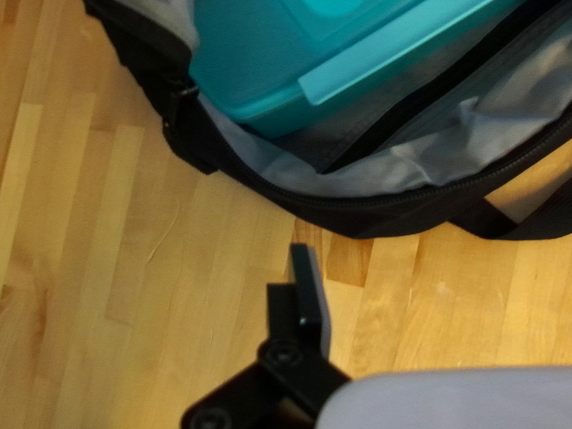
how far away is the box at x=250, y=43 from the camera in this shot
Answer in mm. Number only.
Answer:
270
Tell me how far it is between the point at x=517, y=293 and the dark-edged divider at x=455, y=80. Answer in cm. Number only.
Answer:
13.4
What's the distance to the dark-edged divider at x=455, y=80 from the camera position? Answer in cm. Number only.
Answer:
31.2
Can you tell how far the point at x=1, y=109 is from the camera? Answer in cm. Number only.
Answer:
43.7
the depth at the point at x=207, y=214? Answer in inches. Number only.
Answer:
14.5
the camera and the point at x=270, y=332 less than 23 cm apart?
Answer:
Yes.
